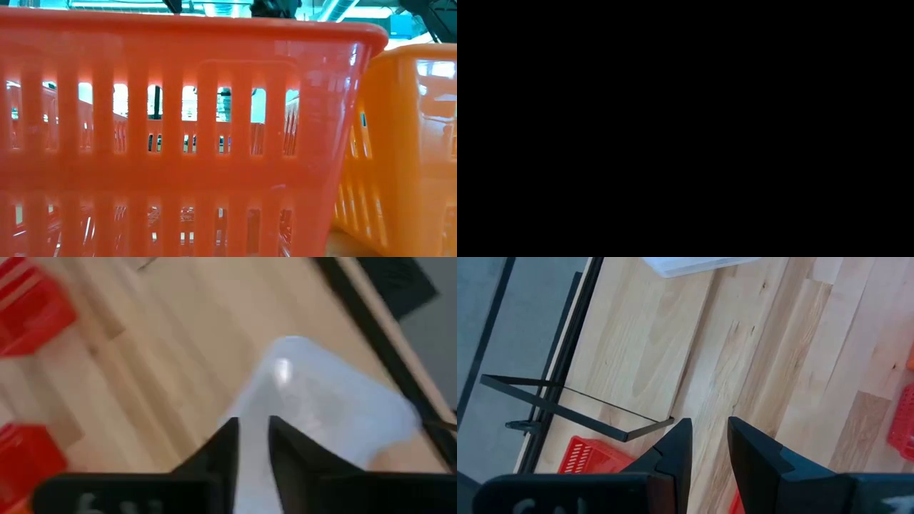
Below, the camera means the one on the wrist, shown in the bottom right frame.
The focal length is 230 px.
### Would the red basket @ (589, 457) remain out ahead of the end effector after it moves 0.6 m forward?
no

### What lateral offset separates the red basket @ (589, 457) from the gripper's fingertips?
left by 0.192 m

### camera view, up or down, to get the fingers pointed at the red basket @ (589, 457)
down

